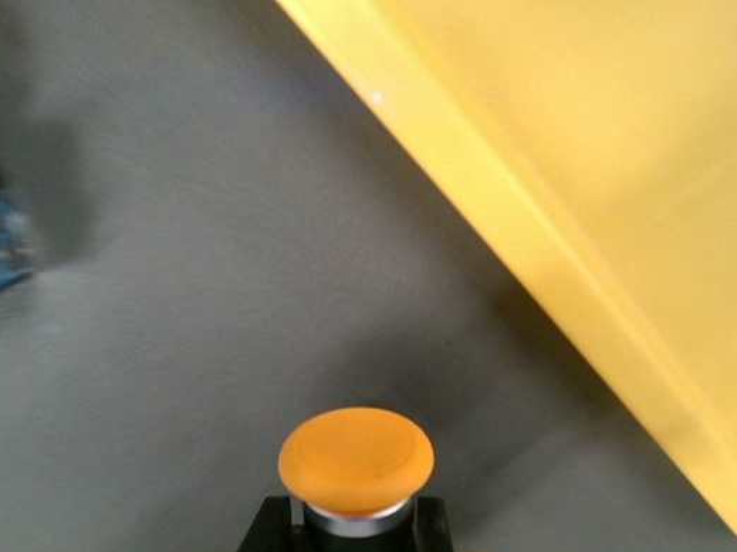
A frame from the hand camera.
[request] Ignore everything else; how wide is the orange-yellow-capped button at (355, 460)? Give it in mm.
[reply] 39 millimetres.
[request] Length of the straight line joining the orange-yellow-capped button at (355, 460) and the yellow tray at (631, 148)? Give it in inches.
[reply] 4.7 inches.
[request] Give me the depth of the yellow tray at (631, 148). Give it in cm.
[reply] 15.8 centimetres.
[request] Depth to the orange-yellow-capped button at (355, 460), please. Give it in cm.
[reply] 13.9 centimetres.
